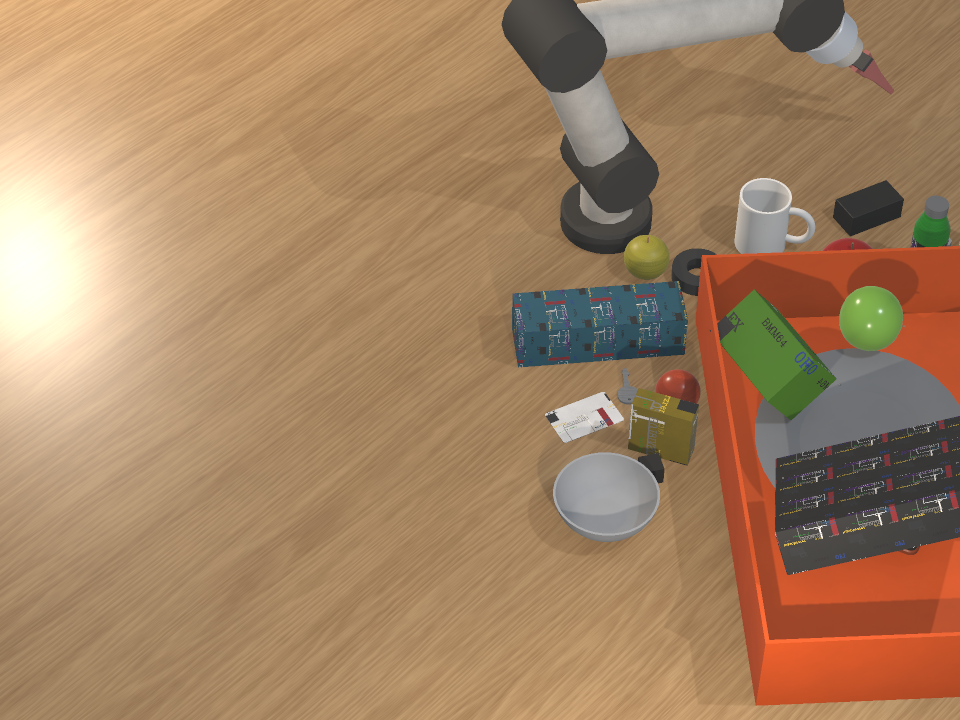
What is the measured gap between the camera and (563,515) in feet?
9.06

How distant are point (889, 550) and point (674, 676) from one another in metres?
0.30

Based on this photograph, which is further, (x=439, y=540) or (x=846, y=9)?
(x=846, y=9)

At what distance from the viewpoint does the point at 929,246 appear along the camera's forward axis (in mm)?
3011

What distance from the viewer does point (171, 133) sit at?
328.2 centimetres

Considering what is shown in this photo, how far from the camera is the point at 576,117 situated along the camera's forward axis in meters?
2.94

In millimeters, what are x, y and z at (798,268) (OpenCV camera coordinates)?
(406, -117, 2970)

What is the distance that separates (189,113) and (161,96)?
2.22 inches

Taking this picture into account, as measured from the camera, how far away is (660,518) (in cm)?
281.7

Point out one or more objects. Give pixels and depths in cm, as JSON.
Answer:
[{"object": "ball", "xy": [679, 385], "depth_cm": 289.0}]

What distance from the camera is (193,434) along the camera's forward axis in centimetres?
290.6

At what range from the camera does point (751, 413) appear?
292.7 cm

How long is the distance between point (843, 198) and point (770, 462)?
0.48 meters

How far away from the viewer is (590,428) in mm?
2912

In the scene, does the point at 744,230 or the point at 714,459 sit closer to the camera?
the point at 714,459

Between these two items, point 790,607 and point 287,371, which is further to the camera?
point 287,371

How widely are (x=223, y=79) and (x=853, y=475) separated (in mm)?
1203

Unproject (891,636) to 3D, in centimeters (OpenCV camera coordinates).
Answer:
(45.1, 30.3, 255.3)
